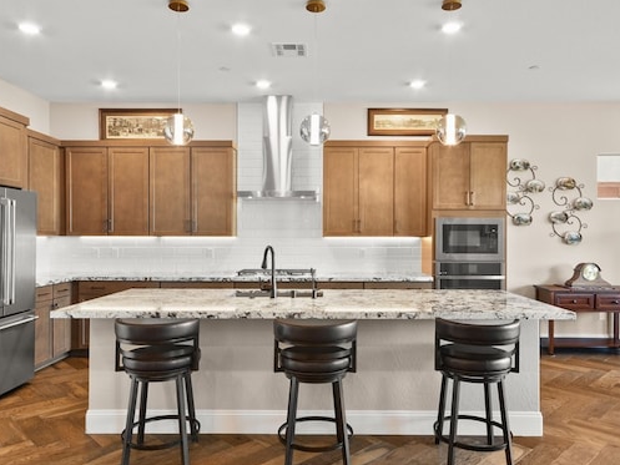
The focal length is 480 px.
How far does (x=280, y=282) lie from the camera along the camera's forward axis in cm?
520

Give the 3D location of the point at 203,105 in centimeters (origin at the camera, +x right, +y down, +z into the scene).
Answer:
(-131, -157, 597)

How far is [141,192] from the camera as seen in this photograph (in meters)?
5.65

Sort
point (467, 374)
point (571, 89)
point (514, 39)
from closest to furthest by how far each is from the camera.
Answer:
point (467, 374) → point (514, 39) → point (571, 89)

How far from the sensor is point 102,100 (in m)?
5.86

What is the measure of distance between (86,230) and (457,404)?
184 inches

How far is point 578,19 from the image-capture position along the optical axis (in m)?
3.52

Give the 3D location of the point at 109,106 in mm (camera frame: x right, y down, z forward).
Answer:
(-2480, -1558, 6005)

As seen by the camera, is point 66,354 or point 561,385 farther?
point 66,354

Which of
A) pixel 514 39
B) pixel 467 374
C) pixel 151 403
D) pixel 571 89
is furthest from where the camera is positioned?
pixel 571 89

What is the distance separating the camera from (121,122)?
6.01 metres

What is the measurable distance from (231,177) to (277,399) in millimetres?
3072

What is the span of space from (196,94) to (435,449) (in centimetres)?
443

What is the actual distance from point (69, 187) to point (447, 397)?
187 inches

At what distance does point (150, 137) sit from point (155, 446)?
4201 mm

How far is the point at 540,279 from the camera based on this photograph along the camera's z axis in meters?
5.78

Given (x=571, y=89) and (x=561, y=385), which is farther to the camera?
(x=571, y=89)

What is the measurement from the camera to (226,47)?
4190 millimetres

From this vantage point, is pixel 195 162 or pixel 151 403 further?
pixel 195 162

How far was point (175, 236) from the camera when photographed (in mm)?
5702

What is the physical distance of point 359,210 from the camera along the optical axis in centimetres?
568

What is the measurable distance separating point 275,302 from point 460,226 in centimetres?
292

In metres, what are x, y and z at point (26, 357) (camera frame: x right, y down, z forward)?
(-2.49, 1.10, 4.28)
